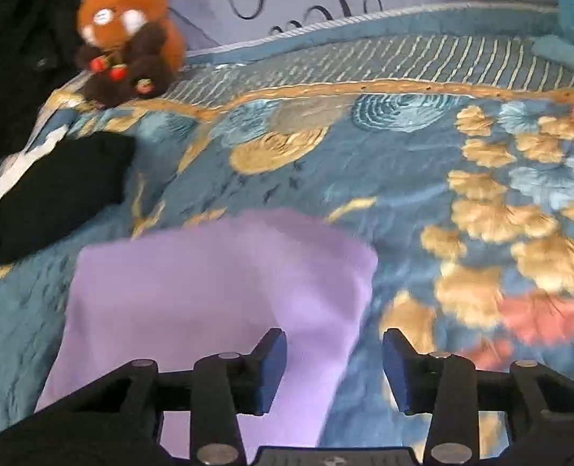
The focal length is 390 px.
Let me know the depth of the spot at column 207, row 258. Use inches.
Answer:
9.1 inches
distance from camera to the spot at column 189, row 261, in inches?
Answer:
9.3 inches
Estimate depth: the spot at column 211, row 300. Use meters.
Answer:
0.221 meters
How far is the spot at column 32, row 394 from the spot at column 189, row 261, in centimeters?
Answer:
28.5 centimeters
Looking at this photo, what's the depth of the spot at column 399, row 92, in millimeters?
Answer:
351 millimeters
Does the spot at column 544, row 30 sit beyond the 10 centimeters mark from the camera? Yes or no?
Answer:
yes
